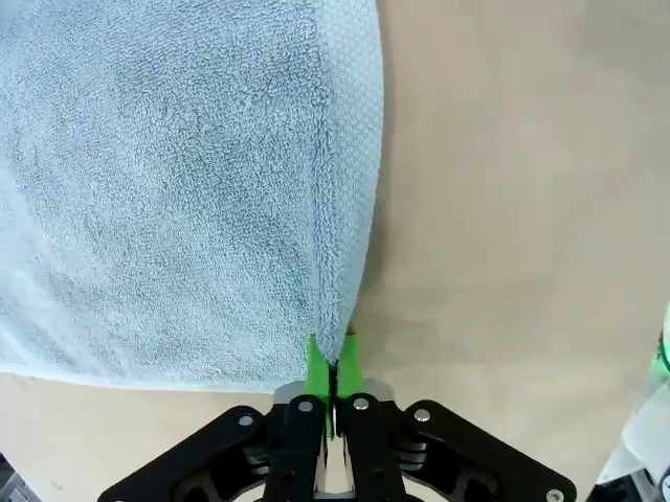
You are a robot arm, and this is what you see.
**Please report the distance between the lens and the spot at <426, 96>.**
0.118 m

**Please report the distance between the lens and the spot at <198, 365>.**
0.172 m

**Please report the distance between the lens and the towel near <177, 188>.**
0.139 m

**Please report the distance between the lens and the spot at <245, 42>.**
0.114 m

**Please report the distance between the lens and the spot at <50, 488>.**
0.285 m

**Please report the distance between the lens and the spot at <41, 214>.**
0.145 m

